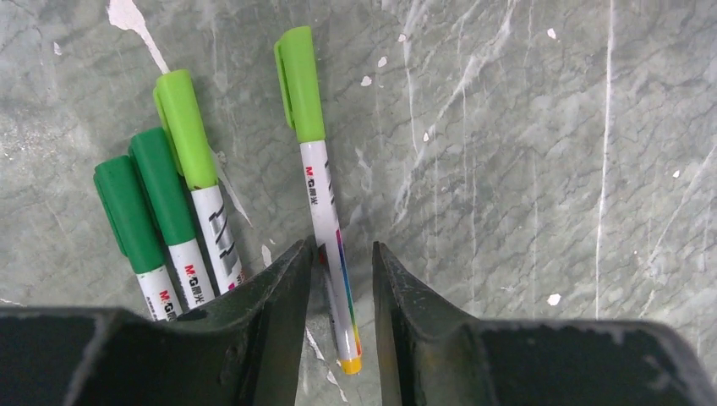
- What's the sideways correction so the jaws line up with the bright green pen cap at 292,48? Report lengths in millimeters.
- 18 mm to the left, roughly.
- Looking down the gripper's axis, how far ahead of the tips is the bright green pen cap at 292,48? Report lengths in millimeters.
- About 48 mm, forward only.
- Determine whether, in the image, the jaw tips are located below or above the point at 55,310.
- The jaw tips appear above the point at 55,310 in the image.
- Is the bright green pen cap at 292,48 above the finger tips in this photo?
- Yes.
